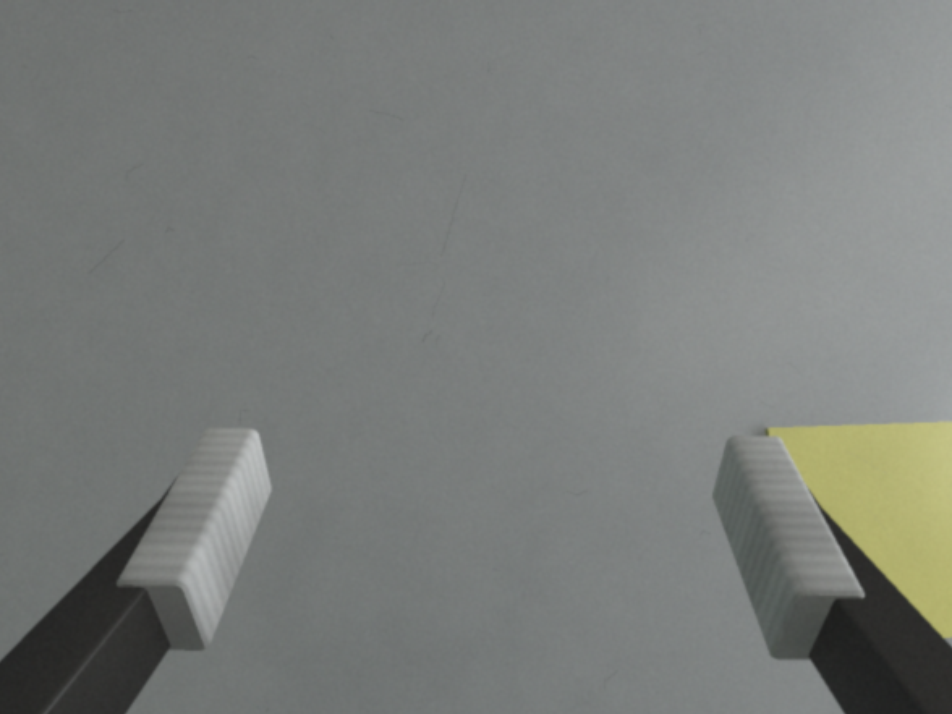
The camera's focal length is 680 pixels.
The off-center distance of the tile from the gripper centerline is 0.146 metres right.
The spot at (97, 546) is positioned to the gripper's left.
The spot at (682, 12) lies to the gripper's right.
